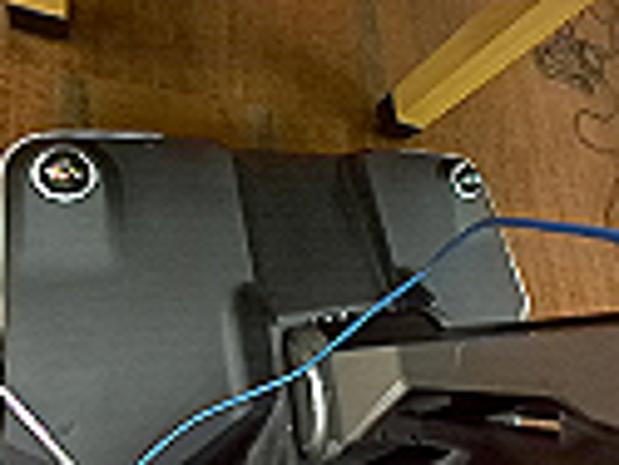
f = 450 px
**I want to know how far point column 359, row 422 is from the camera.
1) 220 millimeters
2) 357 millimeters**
2)

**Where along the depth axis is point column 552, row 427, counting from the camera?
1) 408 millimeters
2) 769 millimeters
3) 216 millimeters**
3)

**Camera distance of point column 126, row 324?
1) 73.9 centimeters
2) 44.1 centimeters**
2)

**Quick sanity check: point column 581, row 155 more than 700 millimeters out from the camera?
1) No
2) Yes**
2)

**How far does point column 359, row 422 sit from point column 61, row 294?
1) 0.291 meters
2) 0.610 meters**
1)

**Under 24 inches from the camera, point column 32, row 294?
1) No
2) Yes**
2)

